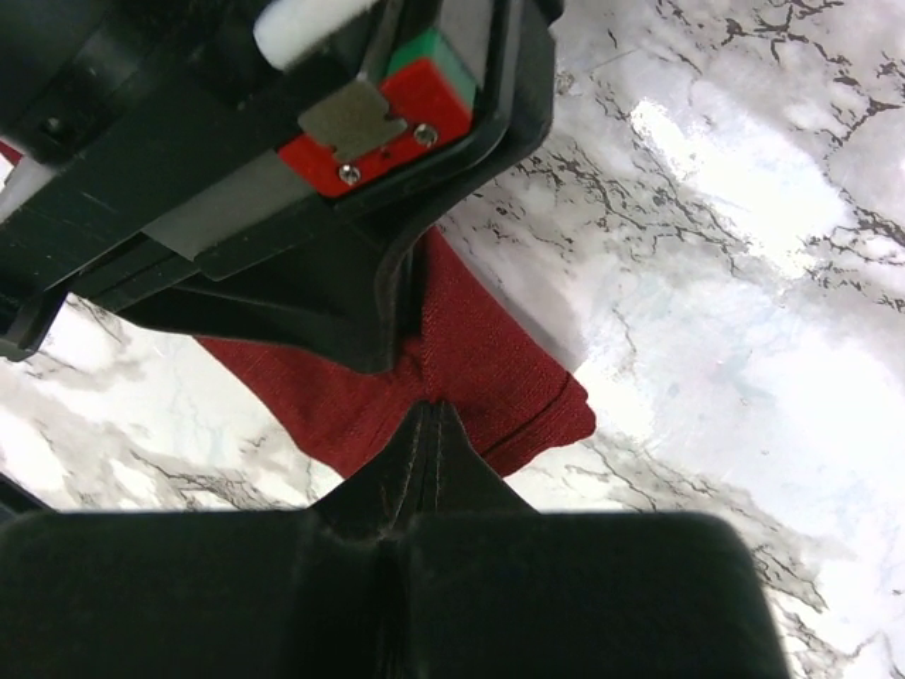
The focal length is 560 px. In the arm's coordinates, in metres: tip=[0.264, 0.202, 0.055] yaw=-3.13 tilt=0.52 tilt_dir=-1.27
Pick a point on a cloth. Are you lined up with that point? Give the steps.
Cloth: pixel (473, 360)
Going straight down, the gripper lands at: (458, 355)
Error right in the picture ≈ 0.009 m
Error up in the picture ≈ 0.014 m
Picture right, in the arm's axes = (cos(yaw), sin(yaw)) = (cos(-3.13), sin(-3.13)) = (-1.000, -0.012)
Picture up, in the arm's axes = (-sin(yaw), cos(yaw)) = (0.012, -1.000)
Move = error right · picture right + error up · picture up = 0.009 · (-1.000, -0.012) + 0.014 · (0.012, -1.000) = (-0.009, -0.014) m
Goal = tip + move = (0.264, 0.202) + (-0.009, -0.014) = (0.255, 0.188) m
Length of the move = √((-0.009)² + (-0.014)²) = 0.017 m
Lined up (within 0.02 m)? 0.017 < 0.02, so yes
